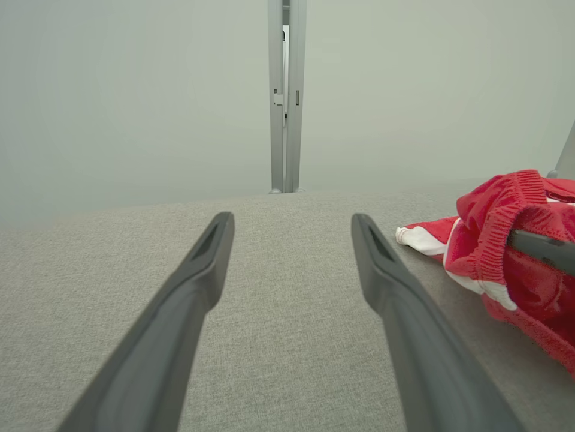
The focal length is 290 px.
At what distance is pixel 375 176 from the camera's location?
34.01 inches

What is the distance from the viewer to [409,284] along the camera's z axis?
7.9cm

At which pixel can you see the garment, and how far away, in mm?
(535, 282), 194 mm

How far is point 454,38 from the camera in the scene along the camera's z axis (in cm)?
71.3

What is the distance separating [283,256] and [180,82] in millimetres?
528

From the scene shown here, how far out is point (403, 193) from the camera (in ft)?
1.63

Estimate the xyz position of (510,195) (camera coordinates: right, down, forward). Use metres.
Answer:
(0.149, -0.013, 0.193)

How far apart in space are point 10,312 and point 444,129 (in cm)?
97.5

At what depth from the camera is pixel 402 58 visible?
713mm

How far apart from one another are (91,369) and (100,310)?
0.196 feet

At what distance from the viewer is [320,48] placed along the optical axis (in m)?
0.67

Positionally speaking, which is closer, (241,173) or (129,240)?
(129,240)

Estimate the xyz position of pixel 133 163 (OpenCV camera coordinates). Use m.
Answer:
(-0.383, -0.131, 0.711)

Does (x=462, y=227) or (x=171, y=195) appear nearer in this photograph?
(x=462, y=227)

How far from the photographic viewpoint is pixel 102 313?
261 millimetres

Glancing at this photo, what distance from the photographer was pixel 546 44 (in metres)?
0.77

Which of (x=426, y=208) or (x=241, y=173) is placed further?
(x=241, y=173)

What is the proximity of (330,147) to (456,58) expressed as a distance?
39.5 centimetres
